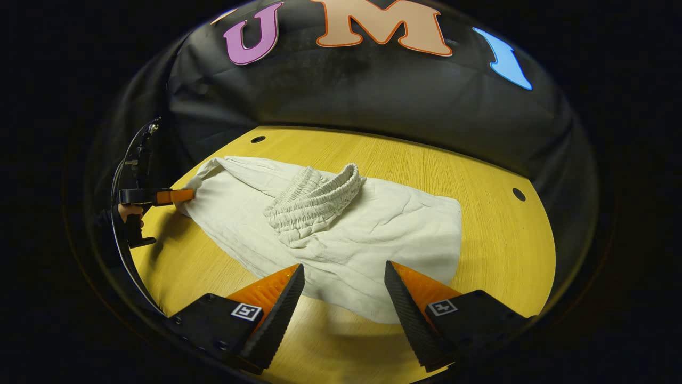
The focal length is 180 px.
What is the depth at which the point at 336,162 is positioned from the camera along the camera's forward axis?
0.415 meters

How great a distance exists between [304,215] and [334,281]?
0.347ft

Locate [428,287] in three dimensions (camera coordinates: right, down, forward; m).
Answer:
(0.060, 0.072, 0.092)

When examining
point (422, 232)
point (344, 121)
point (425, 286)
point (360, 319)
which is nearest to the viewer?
point (425, 286)

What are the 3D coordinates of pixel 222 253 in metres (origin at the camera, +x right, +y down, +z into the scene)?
(-0.200, 0.108, 0.222)

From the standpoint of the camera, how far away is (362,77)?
0.358 meters

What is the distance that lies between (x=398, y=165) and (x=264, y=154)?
0.398 metres

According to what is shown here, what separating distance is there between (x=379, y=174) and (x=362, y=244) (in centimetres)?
21.9

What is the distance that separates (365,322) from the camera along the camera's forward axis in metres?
0.149

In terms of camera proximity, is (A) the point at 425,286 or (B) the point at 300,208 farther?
(B) the point at 300,208

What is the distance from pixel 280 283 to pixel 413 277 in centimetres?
10.2

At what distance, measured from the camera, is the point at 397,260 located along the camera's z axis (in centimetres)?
17.6

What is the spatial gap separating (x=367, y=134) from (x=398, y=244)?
0.464 metres

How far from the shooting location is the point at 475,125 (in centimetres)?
32.5

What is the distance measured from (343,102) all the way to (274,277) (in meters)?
0.539

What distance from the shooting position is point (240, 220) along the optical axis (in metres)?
0.260

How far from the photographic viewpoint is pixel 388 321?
0.136 m

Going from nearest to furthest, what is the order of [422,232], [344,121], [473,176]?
[422,232], [473,176], [344,121]

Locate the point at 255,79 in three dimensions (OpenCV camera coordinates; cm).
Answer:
(-33.2, -50.8, 44.3)

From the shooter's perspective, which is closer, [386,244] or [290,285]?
[290,285]

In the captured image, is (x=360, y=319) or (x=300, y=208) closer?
(x=360, y=319)

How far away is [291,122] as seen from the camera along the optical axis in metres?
0.610

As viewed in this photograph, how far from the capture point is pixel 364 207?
258 mm
